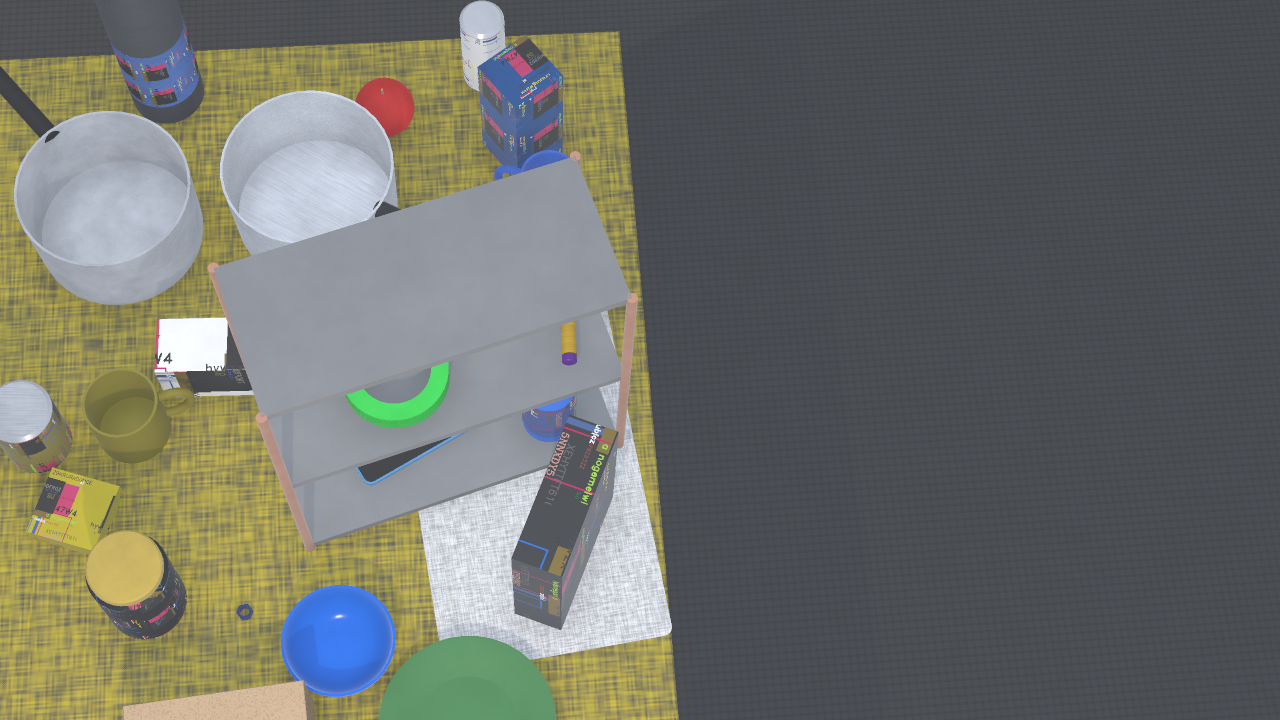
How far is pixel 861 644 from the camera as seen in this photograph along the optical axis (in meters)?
3.103

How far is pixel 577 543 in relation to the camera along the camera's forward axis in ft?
6.904

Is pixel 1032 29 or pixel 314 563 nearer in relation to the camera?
pixel 314 563

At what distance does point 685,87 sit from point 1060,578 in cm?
103.8

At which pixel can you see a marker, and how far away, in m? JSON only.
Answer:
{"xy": [569, 343], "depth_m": 2.149}

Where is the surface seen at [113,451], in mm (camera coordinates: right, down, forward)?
(-595, 103, 2289)

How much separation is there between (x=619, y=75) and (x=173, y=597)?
853mm

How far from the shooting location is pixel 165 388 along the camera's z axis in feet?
7.633

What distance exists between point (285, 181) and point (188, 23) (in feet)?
3.697

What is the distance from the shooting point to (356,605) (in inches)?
88.52

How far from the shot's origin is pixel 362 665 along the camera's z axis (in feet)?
7.340

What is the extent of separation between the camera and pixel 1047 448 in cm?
323.8

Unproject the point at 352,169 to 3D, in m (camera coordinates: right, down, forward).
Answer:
(-0.351, -0.232, 2.470)

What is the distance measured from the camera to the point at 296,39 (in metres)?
3.468

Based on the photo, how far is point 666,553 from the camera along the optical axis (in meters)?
3.146

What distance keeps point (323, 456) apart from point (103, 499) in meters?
0.326

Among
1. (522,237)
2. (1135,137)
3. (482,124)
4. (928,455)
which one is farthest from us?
(1135,137)

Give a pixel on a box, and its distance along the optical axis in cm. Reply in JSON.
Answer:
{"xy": [564, 522], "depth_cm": 208.8}
